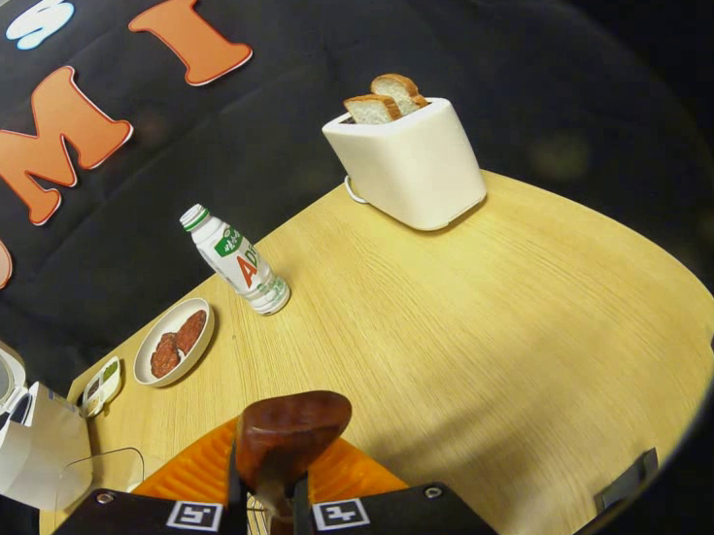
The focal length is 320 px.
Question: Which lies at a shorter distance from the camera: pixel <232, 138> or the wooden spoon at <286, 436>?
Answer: That's the wooden spoon at <286, 436>.

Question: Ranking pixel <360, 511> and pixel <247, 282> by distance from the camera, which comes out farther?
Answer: That would be pixel <247, 282>.

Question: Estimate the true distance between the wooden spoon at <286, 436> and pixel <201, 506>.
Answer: I'd say 37 millimetres.

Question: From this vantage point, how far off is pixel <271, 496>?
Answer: I'd say 83 millimetres.

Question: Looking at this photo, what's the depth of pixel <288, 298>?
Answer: About 437 millimetres from the camera.

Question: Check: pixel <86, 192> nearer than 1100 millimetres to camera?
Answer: yes

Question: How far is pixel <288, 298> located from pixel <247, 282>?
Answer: I'd say 72 millimetres.

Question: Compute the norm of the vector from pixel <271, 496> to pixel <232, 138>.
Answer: 651 millimetres

